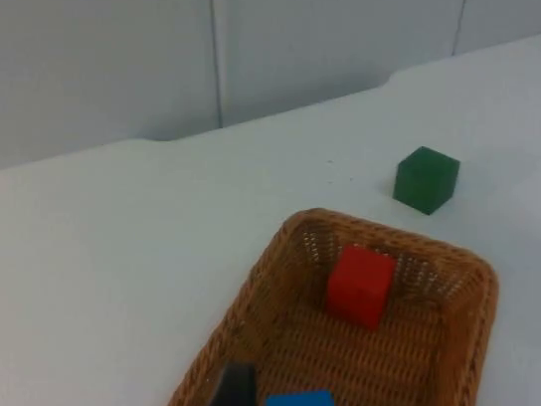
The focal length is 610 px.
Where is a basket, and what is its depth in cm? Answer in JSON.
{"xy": [243, 304], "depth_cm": 51.7}
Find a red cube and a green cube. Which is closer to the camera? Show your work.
Red cube: at (360, 285), depth ≈ 52.8 cm
Green cube: at (427, 180), depth ≈ 66.7 cm
Compare the depths: 52.8 < 66.7
Answer: red cube
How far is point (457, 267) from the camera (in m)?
0.55
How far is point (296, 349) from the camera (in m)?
0.55
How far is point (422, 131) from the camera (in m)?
0.82
